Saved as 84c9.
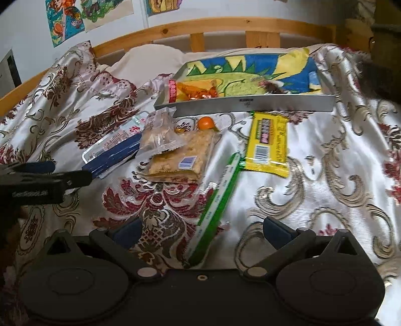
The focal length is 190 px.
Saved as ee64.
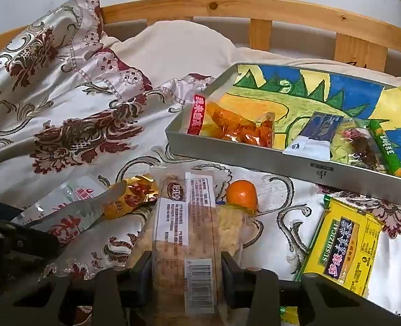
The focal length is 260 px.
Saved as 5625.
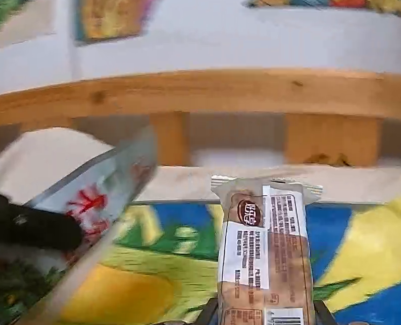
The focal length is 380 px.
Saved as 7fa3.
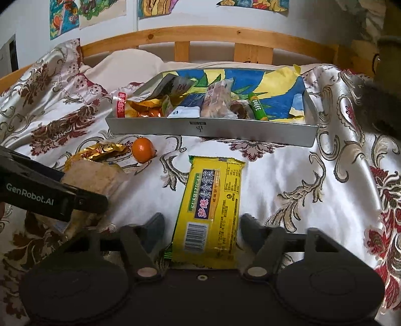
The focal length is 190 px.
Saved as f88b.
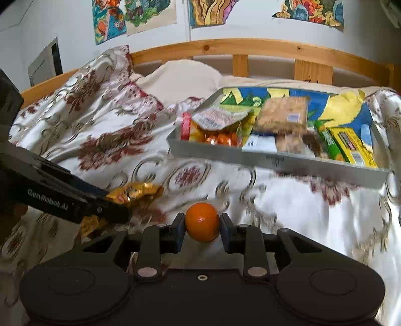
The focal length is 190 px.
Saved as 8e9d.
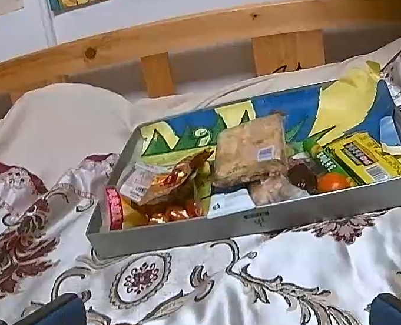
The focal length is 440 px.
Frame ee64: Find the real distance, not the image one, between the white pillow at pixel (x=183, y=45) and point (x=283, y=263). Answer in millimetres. roughly 477 millimeters
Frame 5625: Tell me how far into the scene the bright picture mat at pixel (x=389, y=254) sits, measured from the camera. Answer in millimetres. Roughly 297 millimeters.
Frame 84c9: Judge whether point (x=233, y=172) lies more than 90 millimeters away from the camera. Yes.
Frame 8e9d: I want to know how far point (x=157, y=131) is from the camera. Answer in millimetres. Close to 658 millimeters.
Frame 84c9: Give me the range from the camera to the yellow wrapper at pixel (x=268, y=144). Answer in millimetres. Somewhere near 221 millimeters.
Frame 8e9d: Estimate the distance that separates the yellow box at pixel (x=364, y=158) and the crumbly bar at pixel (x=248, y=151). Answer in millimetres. roughly 126 millimeters
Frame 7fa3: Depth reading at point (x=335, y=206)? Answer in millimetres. 163 millimeters.
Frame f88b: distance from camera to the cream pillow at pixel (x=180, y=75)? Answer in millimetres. The camera is 502 millimeters from the cream pillow at pixel (x=180, y=75).
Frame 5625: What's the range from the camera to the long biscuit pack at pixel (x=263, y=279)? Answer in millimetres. The long biscuit pack at pixel (x=263, y=279) sits about 129 millimeters away.
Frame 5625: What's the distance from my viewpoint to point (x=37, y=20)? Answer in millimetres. I'd say 617 millimeters.
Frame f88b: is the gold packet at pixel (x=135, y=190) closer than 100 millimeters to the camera No.
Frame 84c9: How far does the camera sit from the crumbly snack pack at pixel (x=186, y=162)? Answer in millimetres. The camera is 208 millimeters from the crumbly snack pack at pixel (x=186, y=162).
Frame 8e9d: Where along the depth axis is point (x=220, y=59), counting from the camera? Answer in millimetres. 747 millimeters, roughly.
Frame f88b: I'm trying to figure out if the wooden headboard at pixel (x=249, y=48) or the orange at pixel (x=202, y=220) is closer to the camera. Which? Going with the orange.
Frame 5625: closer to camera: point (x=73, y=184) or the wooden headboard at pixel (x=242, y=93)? Point (x=73, y=184), I think.
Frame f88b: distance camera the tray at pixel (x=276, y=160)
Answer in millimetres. The tray at pixel (x=276, y=160) sits about 231 millimeters away.
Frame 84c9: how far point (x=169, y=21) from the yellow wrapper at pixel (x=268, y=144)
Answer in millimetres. The distance is about 652 millimeters.
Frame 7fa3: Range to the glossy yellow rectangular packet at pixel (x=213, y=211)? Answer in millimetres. I'd say 159 millimeters.
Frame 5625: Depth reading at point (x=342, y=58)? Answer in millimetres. It's about 489 millimeters away.
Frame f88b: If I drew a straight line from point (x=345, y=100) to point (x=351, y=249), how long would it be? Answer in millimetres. Best guess: 337 millimeters.
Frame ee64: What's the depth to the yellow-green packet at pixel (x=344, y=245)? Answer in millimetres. 162 millimeters or so.
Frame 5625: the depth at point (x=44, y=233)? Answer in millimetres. 156 millimeters or so.
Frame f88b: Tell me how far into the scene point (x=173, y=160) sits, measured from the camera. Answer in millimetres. Depth: 316 millimeters.
